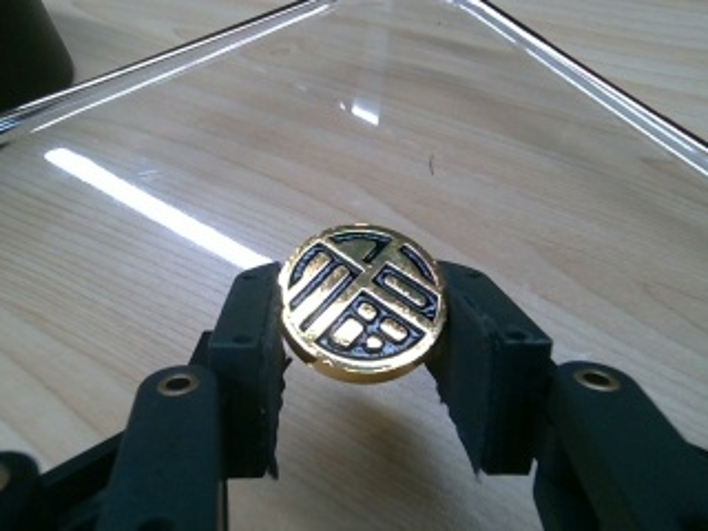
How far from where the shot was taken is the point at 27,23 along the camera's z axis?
181 millimetres

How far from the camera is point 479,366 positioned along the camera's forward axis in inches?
3.04

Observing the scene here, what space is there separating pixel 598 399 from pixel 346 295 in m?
0.043

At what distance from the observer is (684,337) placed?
13.9 centimetres

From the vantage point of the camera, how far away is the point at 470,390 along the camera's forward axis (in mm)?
81

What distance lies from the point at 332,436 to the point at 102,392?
6.5 cm

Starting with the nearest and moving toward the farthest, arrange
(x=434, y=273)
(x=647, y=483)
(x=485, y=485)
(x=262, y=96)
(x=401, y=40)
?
(x=647, y=483)
(x=434, y=273)
(x=485, y=485)
(x=262, y=96)
(x=401, y=40)

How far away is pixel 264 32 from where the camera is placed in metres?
0.235

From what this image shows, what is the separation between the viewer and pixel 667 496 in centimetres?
5.0

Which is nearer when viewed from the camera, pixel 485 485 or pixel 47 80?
pixel 485 485

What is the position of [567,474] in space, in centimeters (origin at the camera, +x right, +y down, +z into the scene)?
(2.9, 2.8, 6.7)

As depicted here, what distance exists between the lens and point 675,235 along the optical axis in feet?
0.525

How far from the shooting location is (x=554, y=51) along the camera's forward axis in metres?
0.221

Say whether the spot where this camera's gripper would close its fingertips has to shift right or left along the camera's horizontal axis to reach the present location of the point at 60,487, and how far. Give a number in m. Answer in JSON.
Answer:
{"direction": "left", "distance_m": 0.036}

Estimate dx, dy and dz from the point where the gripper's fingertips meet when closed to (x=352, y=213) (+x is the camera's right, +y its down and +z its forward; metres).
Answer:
(0.000, -0.024, 0.053)

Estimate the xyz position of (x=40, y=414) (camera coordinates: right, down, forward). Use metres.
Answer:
(-0.086, 0.041, 0.125)

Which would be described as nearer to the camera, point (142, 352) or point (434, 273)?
point (434, 273)

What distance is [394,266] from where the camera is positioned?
0.307 feet

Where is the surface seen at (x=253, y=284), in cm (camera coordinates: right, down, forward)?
(-1.9, 0.4, 9.1)

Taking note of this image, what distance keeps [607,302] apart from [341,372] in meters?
0.099

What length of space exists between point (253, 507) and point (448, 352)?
6.2 cm

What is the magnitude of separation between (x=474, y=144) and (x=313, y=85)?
0.075 metres

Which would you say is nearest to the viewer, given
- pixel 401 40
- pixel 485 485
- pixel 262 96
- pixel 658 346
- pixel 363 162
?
pixel 485 485

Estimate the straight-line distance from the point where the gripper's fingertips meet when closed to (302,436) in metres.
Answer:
0.041

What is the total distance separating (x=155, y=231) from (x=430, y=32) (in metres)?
0.161

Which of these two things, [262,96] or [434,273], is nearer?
[434,273]

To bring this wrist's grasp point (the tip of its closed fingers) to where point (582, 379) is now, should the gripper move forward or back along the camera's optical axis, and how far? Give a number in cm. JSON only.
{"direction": "back", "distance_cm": 4.3}
